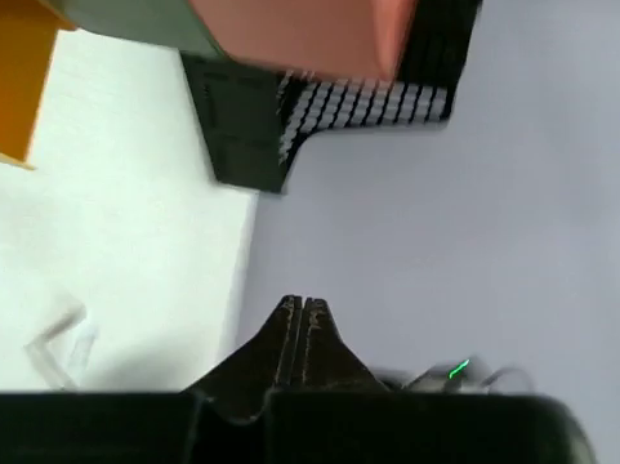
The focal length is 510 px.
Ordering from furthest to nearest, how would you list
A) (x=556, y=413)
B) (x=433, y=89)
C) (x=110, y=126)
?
1. (x=433, y=89)
2. (x=110, y=126)
3. (x=556, y=413)

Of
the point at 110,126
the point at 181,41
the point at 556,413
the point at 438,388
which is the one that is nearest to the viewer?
the point at 556,413

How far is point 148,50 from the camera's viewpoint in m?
0.442

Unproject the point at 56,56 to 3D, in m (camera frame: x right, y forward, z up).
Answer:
(-0.166, 0.337, 0.115)

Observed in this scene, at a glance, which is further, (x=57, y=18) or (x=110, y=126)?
(x=110, y=126)

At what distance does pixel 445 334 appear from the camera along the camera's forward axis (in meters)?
0.821

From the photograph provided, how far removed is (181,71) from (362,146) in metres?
0.388

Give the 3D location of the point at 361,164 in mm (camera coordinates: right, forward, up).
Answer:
(84, 828, 110)

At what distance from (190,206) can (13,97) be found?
0.340 m

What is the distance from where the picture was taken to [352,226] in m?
0.837

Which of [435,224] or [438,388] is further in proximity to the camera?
[435,224]

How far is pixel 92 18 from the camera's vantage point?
8.75 inches

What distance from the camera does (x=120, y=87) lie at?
0.411m

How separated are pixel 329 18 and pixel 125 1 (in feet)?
0.272

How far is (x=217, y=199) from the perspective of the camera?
657 mm

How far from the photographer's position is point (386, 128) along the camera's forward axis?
81.8cm

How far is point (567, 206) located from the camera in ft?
2.521

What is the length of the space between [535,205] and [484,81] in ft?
0.683

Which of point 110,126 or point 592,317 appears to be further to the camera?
point 592,317

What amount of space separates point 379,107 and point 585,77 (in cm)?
32.6

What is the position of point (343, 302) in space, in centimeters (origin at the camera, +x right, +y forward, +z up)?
(5.7, 84.9, -11.9)

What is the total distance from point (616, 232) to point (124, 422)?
2.824 ft

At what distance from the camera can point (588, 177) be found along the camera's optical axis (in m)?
0.759
